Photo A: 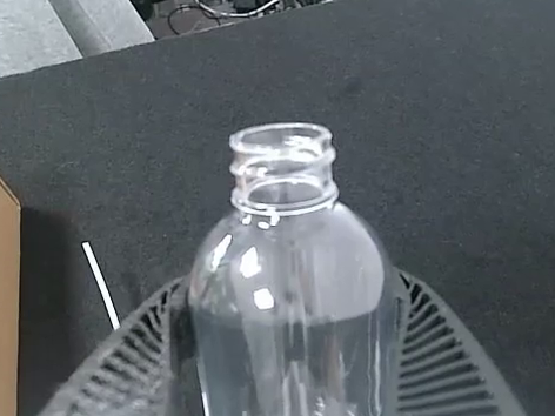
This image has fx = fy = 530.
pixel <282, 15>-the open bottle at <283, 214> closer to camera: The open bottle at <283, 214>
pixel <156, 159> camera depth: 0.342 m
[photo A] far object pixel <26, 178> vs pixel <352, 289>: Pixel <26, 178>
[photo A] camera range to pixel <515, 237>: 0.271 m
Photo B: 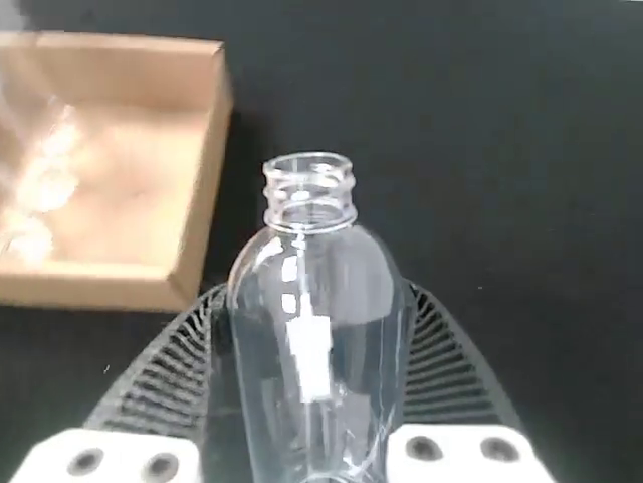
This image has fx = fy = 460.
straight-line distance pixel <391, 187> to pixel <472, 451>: 0.219 m
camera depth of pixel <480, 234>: 0.273 m
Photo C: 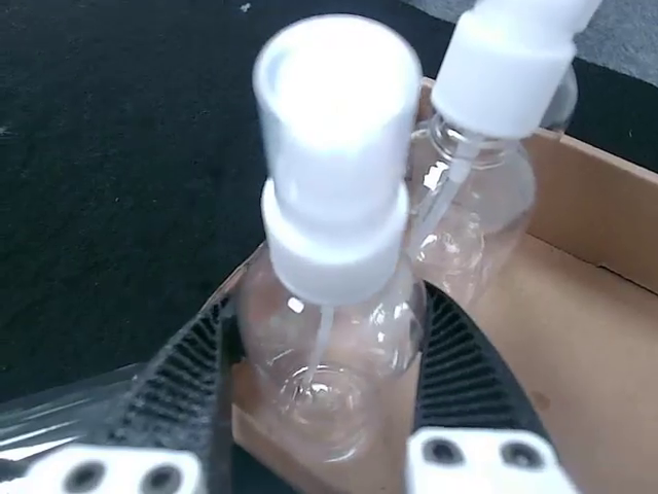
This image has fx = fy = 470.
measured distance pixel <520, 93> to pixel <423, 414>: 0.067 m
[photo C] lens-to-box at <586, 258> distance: 0.202 m
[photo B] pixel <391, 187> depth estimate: 0.292 m
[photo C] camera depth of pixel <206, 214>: 0.222 m
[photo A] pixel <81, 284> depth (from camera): 0.300 m
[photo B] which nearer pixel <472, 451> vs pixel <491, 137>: Pixel <472, 451>
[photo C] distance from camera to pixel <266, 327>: 0.103 m
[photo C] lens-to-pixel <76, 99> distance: 0.267 m
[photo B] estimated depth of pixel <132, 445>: 0.087 m
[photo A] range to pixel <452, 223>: 0.281 m
